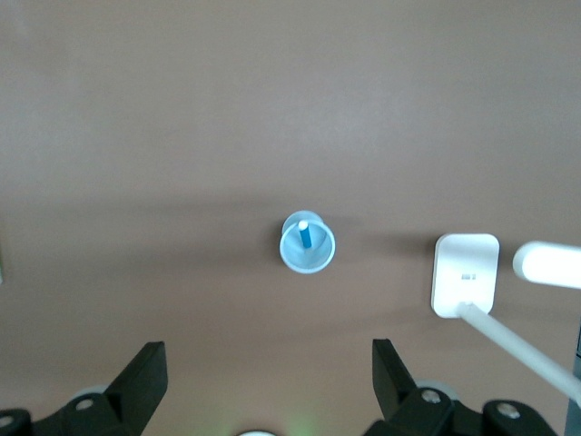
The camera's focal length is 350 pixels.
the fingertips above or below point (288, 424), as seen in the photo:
above
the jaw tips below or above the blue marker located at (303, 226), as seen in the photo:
below
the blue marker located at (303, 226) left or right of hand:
right
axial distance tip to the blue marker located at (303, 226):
390 millimetres
